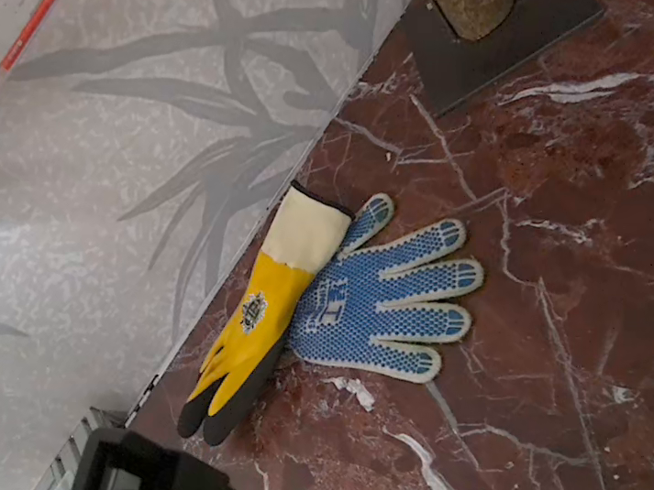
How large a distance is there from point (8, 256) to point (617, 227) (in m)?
0.537

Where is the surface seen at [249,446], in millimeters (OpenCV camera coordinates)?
(-75, 175, 565)

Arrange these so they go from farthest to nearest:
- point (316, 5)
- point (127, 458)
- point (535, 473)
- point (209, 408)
point (316, 5), point (209, 408), point (535, 473), point (127, 458)

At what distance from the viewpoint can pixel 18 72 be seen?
0.534m

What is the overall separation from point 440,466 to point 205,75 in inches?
16.60

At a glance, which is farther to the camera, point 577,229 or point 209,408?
point 209,408

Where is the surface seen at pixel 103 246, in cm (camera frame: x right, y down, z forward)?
(-25.0, 0.2, 65.1)

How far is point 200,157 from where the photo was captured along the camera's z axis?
0.680m

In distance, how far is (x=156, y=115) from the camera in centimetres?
63.1

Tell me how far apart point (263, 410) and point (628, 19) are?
41.9 cm

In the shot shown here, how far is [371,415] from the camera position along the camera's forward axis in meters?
0.509

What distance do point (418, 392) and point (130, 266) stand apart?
357 mm

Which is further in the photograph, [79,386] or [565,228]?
[79,386]

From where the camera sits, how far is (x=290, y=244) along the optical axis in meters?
0.590

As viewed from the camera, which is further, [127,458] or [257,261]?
[257,261]

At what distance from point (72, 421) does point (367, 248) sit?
0.427 meters

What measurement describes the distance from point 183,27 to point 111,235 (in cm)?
21.9

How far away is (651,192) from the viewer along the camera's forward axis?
1.531 ft

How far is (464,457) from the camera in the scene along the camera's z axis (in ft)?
1.500

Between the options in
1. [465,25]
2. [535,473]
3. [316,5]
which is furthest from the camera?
[316,5]

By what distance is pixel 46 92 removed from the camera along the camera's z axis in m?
0.555

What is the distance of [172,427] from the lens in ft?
2.068

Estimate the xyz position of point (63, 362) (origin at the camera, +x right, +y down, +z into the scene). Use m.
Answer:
(-0.310, 0.129, 0.677)
